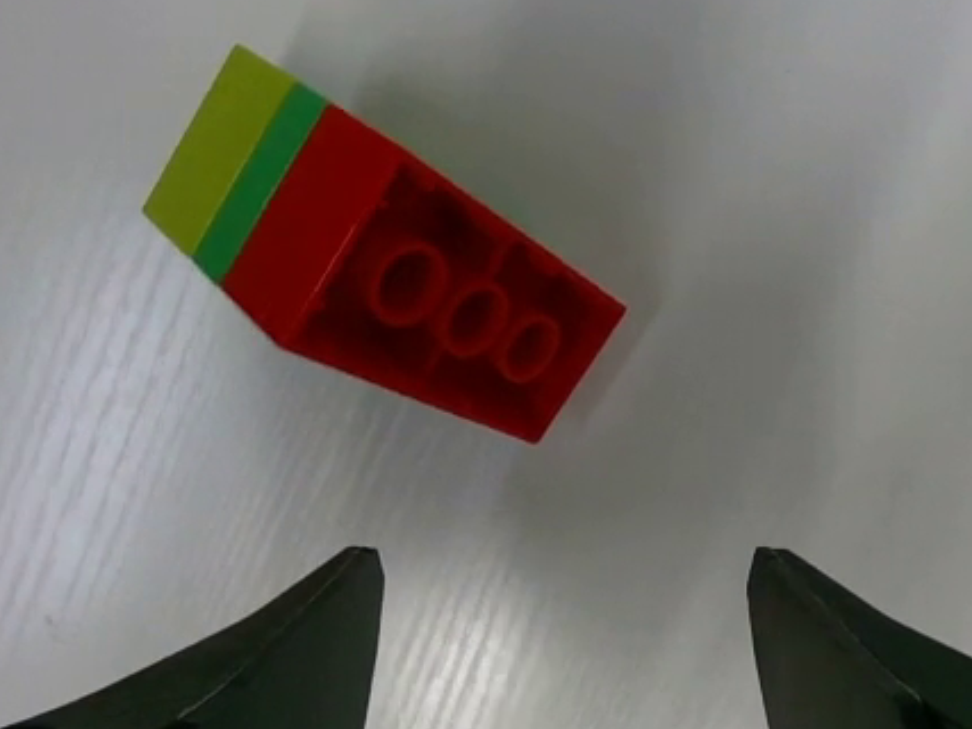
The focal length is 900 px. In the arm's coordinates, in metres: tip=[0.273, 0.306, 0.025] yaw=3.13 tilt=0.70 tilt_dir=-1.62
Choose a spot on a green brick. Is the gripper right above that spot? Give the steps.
Green brick: pixel (240, 105)
Spot straight below the gripper: (557, 517)
Gap right in the image: about -0.049 m
Gap up in the image: about 0.074 m
Image right, in the arm's axes = (cos(yaw), sin(yaw)) = (cos(3.13), sin(3.13)) = (-1.000, 0.012)
Image up, in the arm's axes = (-sin(yaw), cos(yaw)) = (-0.012, -1.000)
Move = gap right * image right + gap up * image up = -0.049 * (-1.000, 0.012) + 0.074 * (-0.012, -1.000) = (0.048, -0.075) m
New position = tip + move = (0.273, 0.306) + (0.048, -0.075) = (0.321, 0.231) m
Length of the move = sqrt(0.048^2 + (-0.075)^2) = 0.089 m
Lined up (within 0.02 m)? 0.089 >= 0.02, so no
